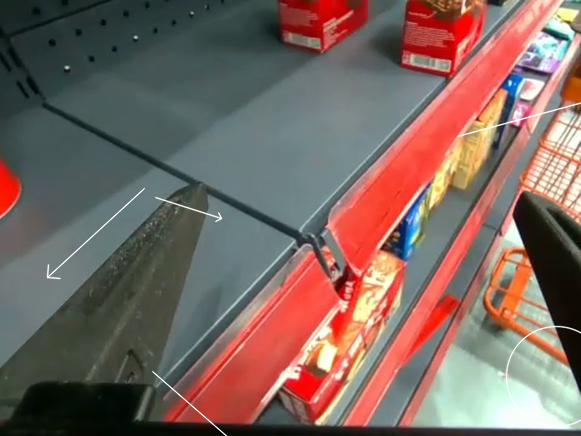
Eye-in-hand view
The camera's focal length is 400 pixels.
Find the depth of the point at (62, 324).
7.9 centimetres
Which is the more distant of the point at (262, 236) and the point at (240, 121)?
the point at (240, 121)
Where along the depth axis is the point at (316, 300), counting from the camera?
21.7 centimetres
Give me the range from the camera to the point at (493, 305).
106.0 centimetres
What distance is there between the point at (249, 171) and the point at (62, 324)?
17.9 centimetres
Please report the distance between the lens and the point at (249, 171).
25.0 centimetres
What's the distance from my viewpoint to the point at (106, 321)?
8.0 centimetres
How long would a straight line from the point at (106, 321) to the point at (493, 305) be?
117.2 centimetres
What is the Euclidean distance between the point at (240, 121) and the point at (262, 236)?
11.1 centimetres
